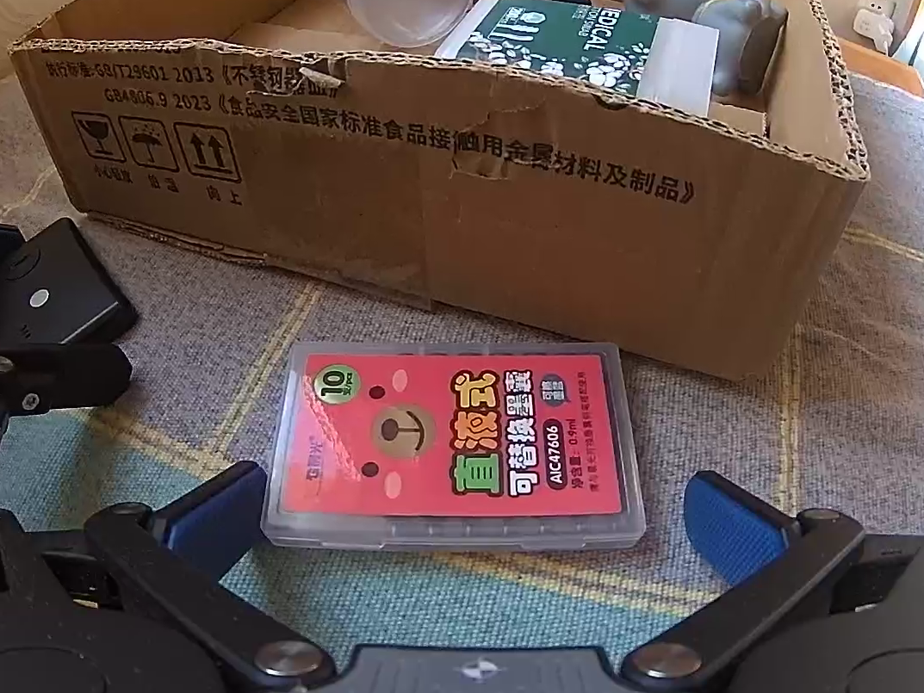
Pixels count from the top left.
Does moving the grey toy located at x=747, y=23 a short way to the right in the image take it farther from the red label located at x=387, y=435?

Yes.

Numbering them 1 and 2 from the left in this photo, which gets number 1, the grey toy located at x=747, y=23 or the red label located at x=387, y=435?

The red label.

Reading the photo row by row from the top, which of the grey toy located at x=747, y=23 or the red label located at x=387, y=435 would you reach first?

The grey toy.

